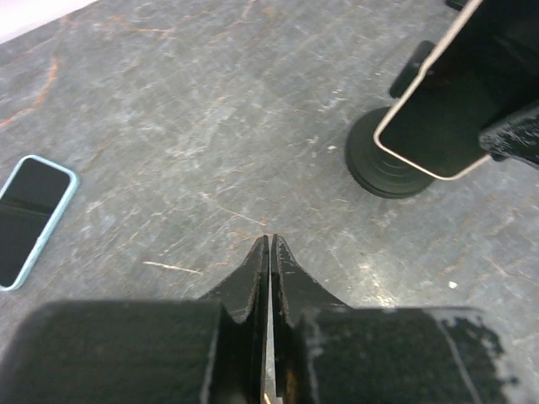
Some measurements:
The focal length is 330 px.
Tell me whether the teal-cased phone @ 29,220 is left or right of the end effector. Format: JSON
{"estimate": "left"}
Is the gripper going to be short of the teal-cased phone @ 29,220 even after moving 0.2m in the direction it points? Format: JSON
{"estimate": false}
